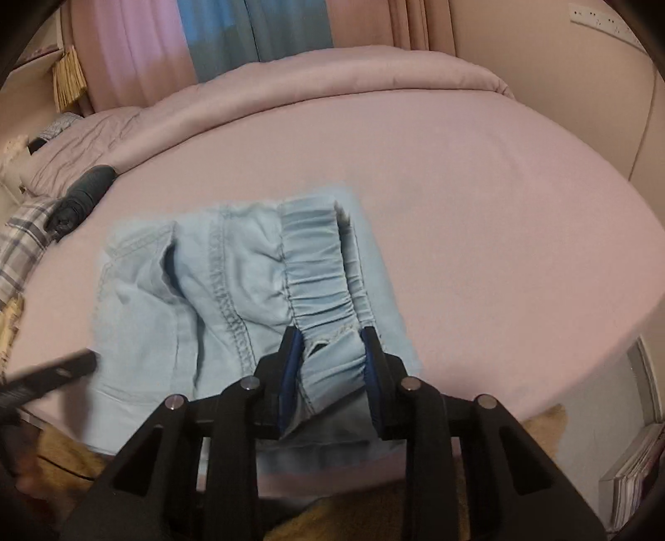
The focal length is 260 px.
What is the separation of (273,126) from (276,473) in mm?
472

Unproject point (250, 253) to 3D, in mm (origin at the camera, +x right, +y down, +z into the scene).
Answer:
(-47, -10, 137)

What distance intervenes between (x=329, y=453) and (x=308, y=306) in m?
0.07

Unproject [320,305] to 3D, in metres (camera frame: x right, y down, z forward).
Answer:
(-0.006, 0.016, 0.119)

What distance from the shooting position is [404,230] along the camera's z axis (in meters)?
0.18

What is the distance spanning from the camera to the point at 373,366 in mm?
86

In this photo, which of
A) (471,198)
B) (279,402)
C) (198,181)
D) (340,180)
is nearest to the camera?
(279,402)

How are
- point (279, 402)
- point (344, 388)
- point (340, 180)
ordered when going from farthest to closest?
point (340, 180) > point (344, 388) > point (279, 402)

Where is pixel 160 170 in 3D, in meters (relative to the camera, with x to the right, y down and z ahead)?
(-0.352, -0.204, 0.396)

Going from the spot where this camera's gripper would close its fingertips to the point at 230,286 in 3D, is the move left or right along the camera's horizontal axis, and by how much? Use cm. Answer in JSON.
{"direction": "left", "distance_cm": 5.6}

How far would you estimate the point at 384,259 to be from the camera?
162 millimetres

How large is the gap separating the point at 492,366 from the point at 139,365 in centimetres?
21.7

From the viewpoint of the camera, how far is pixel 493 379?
10.4cm

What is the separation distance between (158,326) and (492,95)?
0.77 meters

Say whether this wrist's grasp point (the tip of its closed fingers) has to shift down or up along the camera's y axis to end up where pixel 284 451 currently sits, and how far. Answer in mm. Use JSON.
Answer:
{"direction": "down", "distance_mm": 54}

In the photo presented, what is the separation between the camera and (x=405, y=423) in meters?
0.06

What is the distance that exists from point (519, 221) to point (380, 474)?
0.20 m

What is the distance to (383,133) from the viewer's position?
29.4cm

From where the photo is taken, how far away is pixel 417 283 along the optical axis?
148mm

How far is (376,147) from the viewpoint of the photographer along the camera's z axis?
266 mm

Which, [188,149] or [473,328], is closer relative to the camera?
[473,328]

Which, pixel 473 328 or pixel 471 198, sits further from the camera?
pixel 471 198

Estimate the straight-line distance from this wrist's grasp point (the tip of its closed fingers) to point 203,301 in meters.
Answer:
0.08

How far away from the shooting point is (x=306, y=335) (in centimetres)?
11.2

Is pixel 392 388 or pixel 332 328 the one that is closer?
pixel 392 388

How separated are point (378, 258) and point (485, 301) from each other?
7.2 cm

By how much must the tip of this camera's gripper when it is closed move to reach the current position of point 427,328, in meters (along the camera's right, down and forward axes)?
(0.050, -0.005, 0.000)
